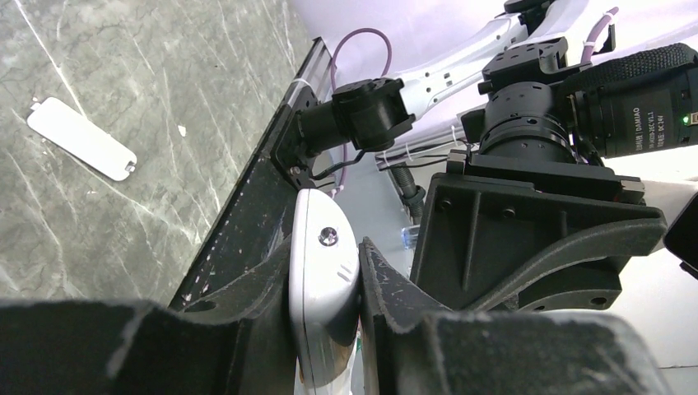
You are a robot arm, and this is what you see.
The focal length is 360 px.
What margin of depth does the point at column 149, row 88 have over the point at column 573, row 306?
roughly 98 millimetres

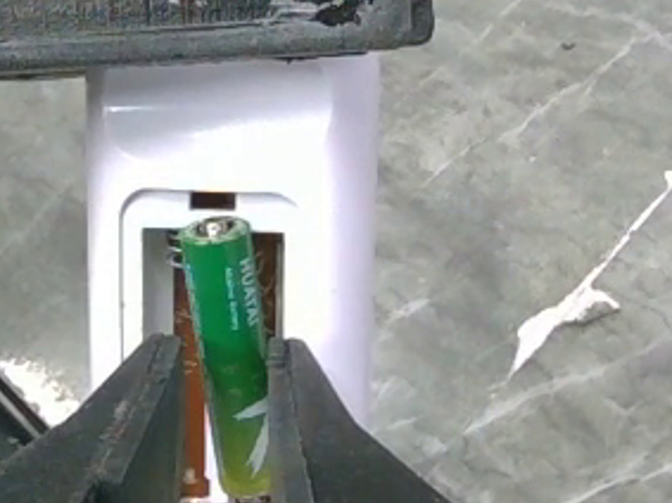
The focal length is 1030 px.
What margin of depth does the point at column 376, row 392 have over the point at column 248, row 1?
roughly 155 millimetres

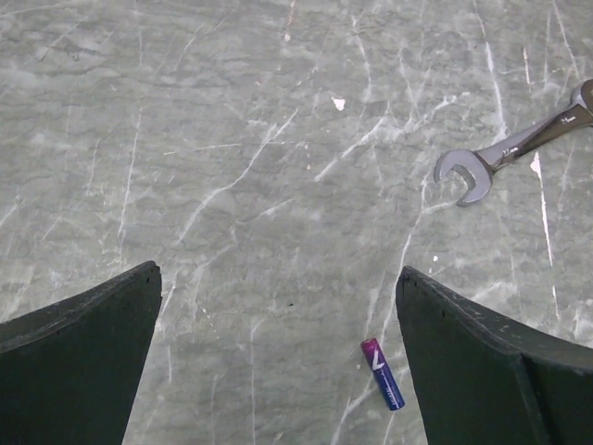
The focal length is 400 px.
What margin of depth does the point at column 383, row 134 have over the point at column 401, row 310?
roughly 166 millimetres

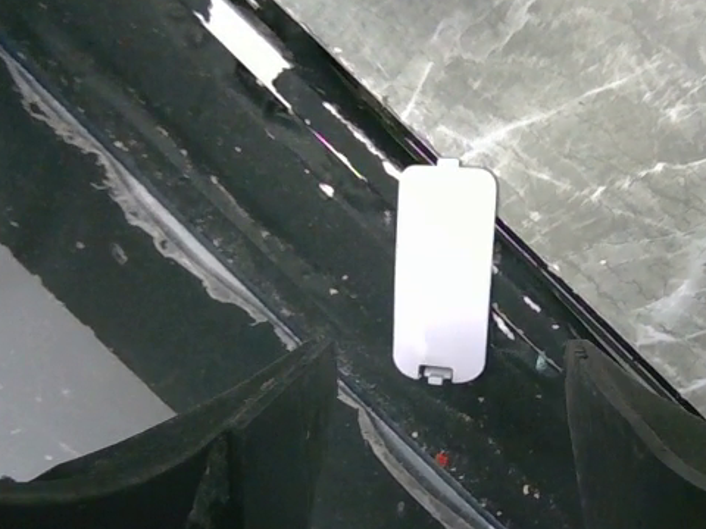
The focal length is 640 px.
What margin of depth does the point at column 68, row 65 have over the point at column 589, row 335?
roughly 42 millimetres

